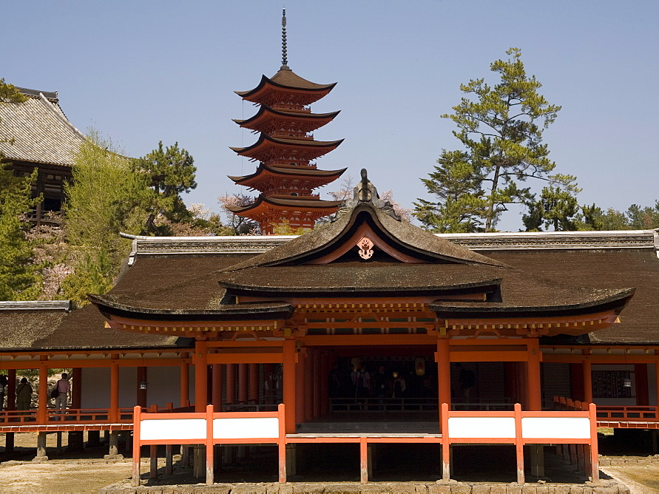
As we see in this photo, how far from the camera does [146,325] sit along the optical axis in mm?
19239

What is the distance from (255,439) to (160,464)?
6353 mm

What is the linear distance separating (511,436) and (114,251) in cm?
3660

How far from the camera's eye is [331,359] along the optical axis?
89.5 ft

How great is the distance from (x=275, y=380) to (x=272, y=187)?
34962 millimetres

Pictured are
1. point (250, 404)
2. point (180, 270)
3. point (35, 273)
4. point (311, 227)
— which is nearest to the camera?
point (250, 404)

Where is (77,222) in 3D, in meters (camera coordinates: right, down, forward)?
(-14.87, -1.46, 51.16)

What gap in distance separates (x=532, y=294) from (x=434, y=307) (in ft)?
8.52

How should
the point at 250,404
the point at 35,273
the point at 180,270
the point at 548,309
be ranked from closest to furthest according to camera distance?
the point at 548,309, the point at 250,404, the point at 180,270, the point at 35,273

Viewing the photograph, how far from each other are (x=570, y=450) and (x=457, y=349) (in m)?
5.10

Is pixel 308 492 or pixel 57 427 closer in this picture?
pixel 308 492

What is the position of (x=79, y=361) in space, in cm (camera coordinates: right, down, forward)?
(-755, 347, 2621)

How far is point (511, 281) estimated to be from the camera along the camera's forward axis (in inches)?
827

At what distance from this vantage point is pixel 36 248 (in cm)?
5247

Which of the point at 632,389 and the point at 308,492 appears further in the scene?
the point at 632,389

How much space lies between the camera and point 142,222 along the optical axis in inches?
2071

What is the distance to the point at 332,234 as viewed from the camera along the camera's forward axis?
2191 cm

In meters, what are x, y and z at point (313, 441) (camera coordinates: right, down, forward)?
(-0.34, 4.25, 18.94)

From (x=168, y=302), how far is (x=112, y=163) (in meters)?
34.3

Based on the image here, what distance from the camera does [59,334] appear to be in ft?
84.4

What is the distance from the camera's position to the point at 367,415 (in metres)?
24.0

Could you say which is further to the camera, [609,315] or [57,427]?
[57,427]

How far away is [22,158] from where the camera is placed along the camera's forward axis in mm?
56377
